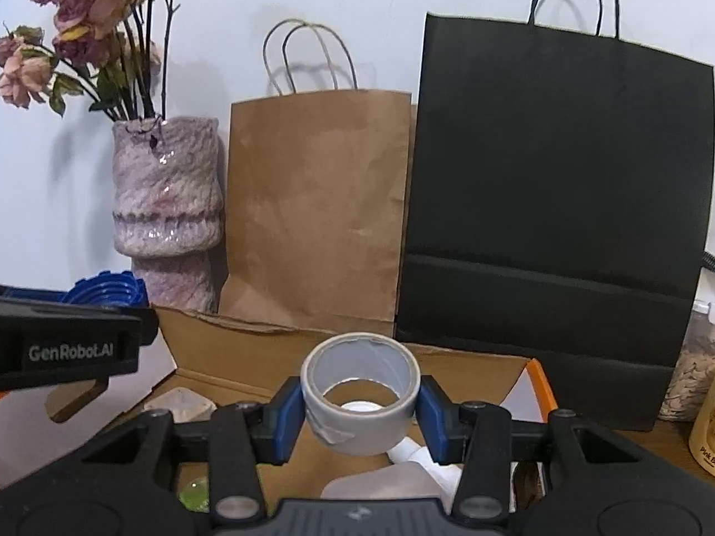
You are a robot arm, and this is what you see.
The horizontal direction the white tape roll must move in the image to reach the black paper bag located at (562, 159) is right.
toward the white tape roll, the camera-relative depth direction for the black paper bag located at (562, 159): closer
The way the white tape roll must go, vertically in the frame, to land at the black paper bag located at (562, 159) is up.
